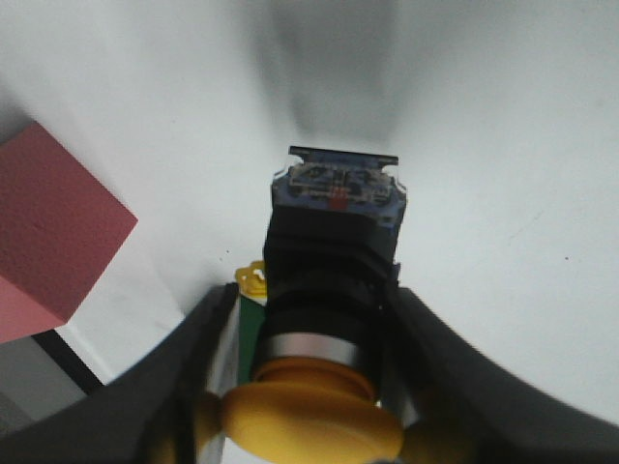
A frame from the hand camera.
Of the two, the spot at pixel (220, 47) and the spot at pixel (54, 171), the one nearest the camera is the spot at pixel (220, 47).
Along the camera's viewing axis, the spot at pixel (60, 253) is 0.19 m out.
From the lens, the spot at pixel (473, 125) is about 0.16 m away.
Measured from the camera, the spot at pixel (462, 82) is 0.15 m away.
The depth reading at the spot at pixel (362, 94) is 0.16 m.
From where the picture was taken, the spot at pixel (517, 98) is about 0.15 m away.
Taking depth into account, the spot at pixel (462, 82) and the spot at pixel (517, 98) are 0.02 m apart.
